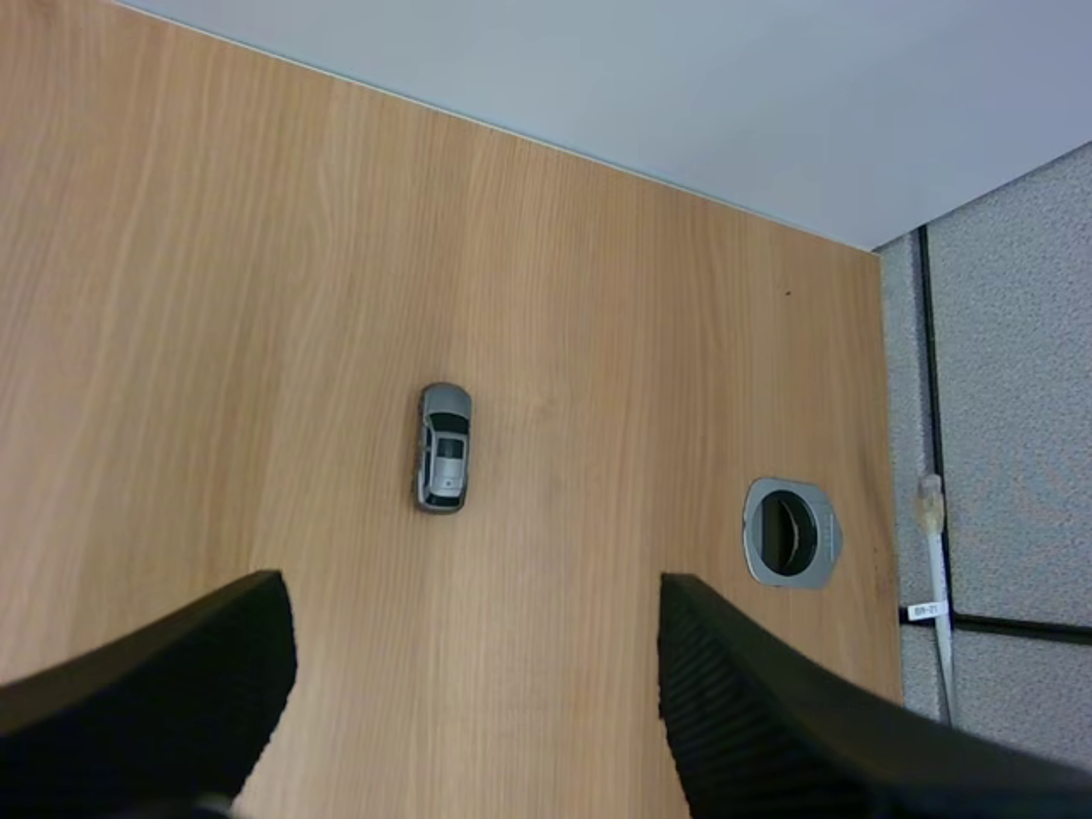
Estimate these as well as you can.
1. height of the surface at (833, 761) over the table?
Its height is 11.6in.
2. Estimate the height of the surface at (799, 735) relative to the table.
Its height is 11.4in.
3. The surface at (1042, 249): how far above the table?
Its height is 4.9in.
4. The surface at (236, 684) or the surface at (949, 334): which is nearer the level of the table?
It's the surface at (949, 334).
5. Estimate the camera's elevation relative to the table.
The camera is at 13.6in.
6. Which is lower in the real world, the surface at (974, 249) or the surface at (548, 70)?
It's the surface at (548, 70).
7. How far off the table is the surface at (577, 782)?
It's 0.0in up.
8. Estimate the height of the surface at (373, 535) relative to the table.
It's 0.0in up.
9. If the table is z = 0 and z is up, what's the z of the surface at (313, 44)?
Its height is 0.8in.
